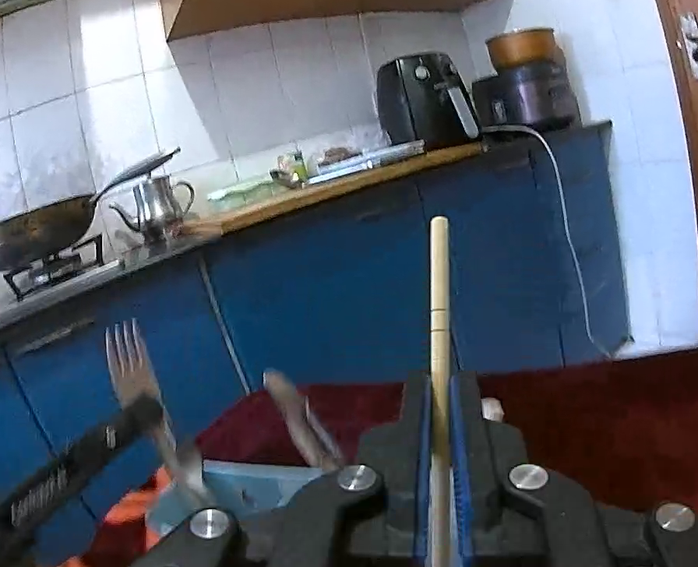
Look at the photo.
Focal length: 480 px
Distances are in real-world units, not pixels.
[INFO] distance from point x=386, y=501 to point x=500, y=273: 1.09 metres
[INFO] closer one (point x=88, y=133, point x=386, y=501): point x=386, y=501
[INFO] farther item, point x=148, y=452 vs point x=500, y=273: point x=500, y=273
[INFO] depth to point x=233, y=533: 0.07 metres
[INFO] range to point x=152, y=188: 1.09 metres
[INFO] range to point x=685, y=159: 1.09 metres
